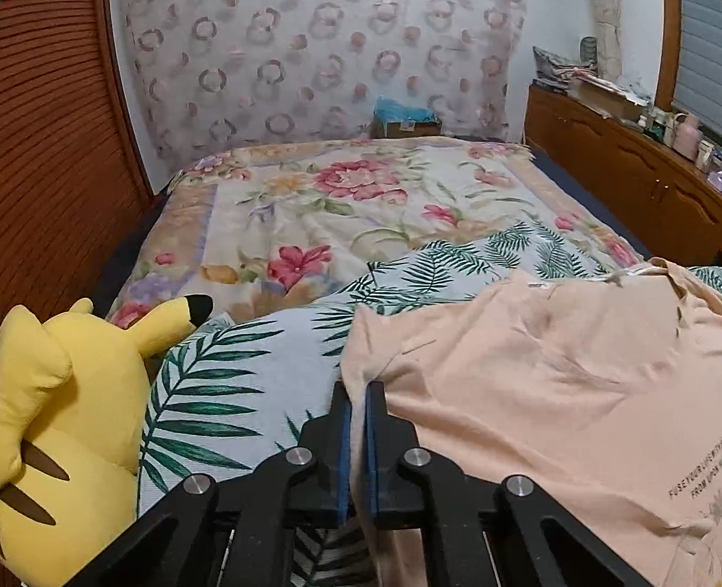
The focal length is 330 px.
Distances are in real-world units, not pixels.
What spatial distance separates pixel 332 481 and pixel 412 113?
1872 millimetres

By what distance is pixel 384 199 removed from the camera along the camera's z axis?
2.717 ft

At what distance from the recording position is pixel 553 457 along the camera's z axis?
0.392 ft

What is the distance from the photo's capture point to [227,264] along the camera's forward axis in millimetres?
623

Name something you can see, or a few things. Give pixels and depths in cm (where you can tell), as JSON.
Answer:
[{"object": "palm-leaf sheet", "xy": [239, 380], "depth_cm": 16.1}, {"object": "wooden dresser", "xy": [651, 176]}, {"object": "floral blanket", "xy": [345, 202], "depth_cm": 82.0}, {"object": "slatted wooden wardrobe", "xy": [29, 164]}, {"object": "yellow plush toy", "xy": [62, 423]}, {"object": "T-shirt", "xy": [554, 380], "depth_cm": 14.9}]

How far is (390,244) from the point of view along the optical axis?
0.676 meters

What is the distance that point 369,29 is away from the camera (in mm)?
1350

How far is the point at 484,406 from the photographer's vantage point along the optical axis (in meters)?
0.137

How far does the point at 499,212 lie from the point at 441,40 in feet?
4.416

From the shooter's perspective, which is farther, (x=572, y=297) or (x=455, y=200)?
(x=455, y=200)

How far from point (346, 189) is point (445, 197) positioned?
0.872 ft

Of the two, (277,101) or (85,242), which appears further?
(277,101)

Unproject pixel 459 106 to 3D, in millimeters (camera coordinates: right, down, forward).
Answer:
(573, -1104, 1670)

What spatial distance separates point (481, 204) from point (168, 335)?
30.41 inches

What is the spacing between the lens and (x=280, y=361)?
169 mm

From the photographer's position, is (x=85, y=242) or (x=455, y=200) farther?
(x=455, y=200)

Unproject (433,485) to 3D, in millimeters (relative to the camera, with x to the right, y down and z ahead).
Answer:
(17, 43, 65)

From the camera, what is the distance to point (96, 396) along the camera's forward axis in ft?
0.897
